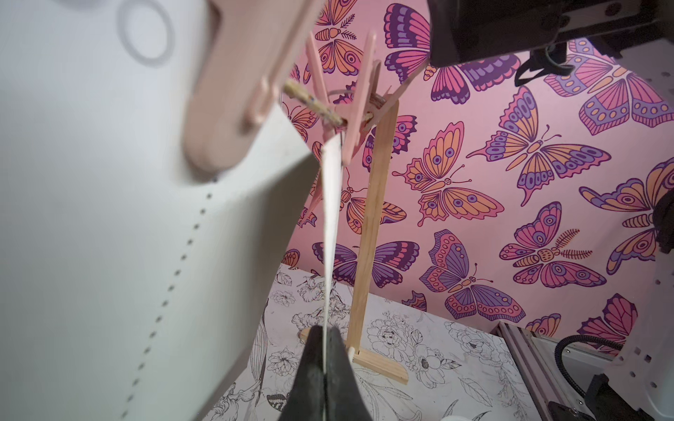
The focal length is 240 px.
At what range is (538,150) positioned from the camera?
0.524m

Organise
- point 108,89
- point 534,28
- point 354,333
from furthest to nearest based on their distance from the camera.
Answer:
point 354,333
point 534,28
point 108,89

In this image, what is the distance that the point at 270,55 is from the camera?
5.3 centimetres

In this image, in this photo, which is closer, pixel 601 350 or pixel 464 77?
pixel 464 77

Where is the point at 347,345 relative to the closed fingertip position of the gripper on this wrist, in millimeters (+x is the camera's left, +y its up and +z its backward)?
(-43, -215, -386)

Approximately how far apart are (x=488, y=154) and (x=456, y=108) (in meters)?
0.127

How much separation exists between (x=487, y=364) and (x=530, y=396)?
78 millimetres

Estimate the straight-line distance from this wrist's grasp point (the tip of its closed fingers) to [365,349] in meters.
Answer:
0.468

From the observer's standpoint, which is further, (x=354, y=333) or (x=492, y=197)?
(x=492, y=197)

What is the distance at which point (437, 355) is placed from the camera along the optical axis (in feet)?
1.689

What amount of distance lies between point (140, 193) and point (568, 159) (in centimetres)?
73.3

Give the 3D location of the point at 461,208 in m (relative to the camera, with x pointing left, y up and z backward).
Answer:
(-0.348, -0.006, -0.606)

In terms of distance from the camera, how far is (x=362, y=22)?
0.586 metres

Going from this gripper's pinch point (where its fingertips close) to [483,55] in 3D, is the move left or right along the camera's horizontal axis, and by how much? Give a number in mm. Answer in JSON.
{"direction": "right", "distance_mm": 110}

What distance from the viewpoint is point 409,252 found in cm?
68.1

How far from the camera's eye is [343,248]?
75.7 cm

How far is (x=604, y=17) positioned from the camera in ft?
0.448

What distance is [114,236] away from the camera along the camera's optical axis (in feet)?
0.164

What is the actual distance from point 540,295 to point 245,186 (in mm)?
792

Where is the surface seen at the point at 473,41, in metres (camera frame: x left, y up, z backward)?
(-0.103, 0.108, -0.165)

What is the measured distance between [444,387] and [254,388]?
1.159 ft

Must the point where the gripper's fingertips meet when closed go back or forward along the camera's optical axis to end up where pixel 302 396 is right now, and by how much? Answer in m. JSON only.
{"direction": "back", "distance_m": 0.034}

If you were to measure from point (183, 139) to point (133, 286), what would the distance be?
0.114 ft

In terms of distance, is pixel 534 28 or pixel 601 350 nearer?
pixel 534 28

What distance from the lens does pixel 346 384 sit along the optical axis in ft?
0.211

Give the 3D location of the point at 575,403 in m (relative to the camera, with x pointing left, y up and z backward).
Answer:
(-0.472, -0.349, -0.448)

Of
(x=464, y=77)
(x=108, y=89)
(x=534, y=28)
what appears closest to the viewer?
(x=108, y=89)
